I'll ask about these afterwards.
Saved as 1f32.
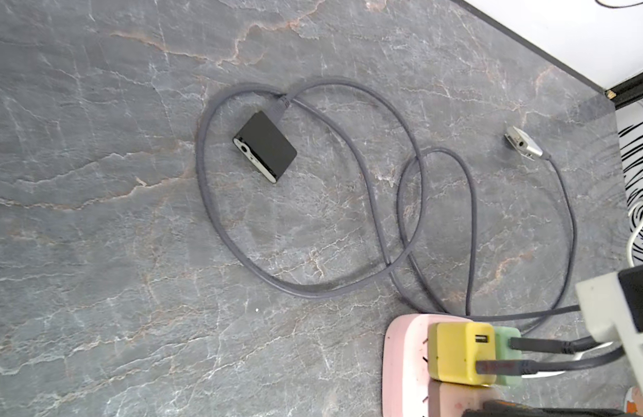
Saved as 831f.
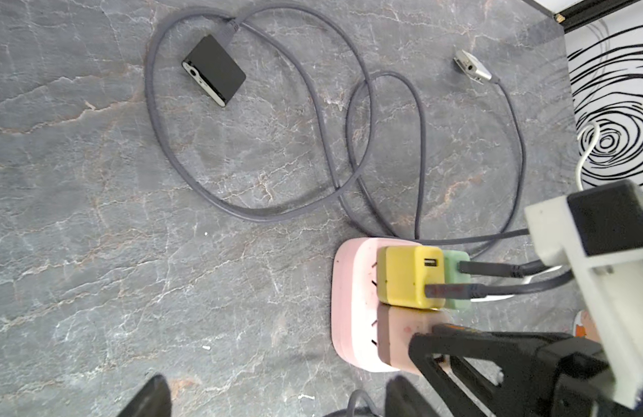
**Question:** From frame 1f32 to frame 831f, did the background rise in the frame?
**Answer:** yes

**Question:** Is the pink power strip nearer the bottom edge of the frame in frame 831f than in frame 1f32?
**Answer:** no

